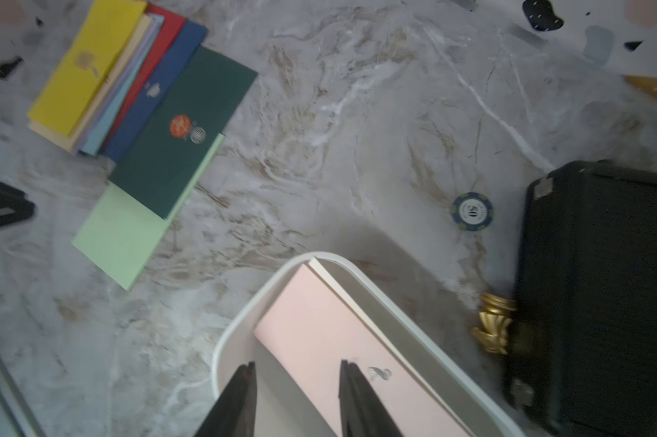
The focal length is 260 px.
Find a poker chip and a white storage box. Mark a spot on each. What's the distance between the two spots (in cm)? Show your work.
Poker chip: pixel (471, 210), depth ≈ 27.8 cm
White storage box: pixel (294, 436), depth ≈ 26.6 cm
Gap in the image plane ≈ 28.9 cm
Depth gap = 27.8 − 26.6 = 1.2 cm
Straight-line distance = √(gap in the image plane² + depth gap²) = √(28.9² + 1.2²) = 28.9 cm
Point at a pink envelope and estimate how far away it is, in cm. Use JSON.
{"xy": [312, 332], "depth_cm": 22.8}
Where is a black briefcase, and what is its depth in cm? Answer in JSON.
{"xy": [589, 359], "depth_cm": 18.9}
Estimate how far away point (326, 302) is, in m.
0.22
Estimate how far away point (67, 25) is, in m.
0.42
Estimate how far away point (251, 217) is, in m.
0.32
